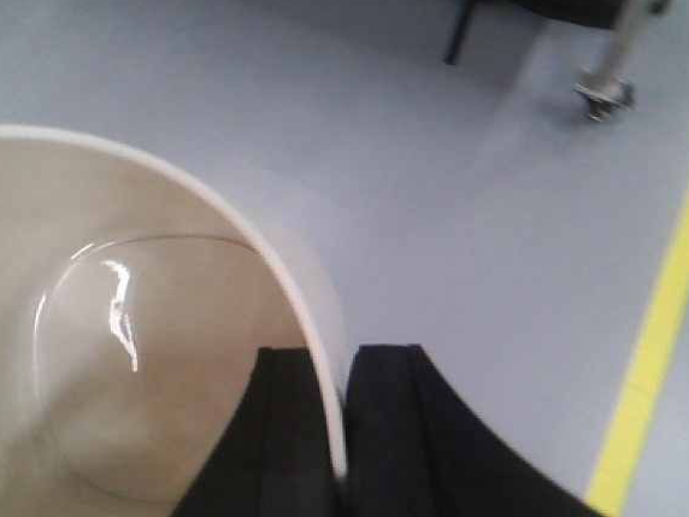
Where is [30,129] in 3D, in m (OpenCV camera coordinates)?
(-0.077, -0.032, 0.145)

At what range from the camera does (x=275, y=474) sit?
0.276ft

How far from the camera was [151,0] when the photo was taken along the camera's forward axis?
1.650 m

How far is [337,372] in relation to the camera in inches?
4.33

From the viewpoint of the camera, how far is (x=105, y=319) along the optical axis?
7.68 inches

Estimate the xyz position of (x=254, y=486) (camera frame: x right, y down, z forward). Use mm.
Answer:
(-12, 30, 80)

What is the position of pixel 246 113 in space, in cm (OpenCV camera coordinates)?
(-23.7, -35.0, 142.2)

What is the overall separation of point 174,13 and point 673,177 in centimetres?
131.3

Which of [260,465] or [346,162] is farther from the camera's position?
[346,162]

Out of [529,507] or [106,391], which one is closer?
[529,507]

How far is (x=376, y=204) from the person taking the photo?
1.276 m

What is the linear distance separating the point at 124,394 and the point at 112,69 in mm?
1534

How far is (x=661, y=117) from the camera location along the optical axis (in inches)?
52.40

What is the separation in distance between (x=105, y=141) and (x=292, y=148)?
1235mm

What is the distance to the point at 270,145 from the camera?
137.1cm

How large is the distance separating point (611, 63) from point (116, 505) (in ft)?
4.744

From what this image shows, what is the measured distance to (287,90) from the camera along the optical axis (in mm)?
1447

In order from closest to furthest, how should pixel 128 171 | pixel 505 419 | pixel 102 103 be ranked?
pixel 128 171 < pixel 505 419 < pixel 102 103

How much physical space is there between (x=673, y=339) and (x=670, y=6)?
0.900m

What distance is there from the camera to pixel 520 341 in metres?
1.118

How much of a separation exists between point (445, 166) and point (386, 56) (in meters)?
0.368

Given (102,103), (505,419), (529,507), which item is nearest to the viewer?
(529,507)

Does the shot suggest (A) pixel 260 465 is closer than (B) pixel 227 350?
Yes
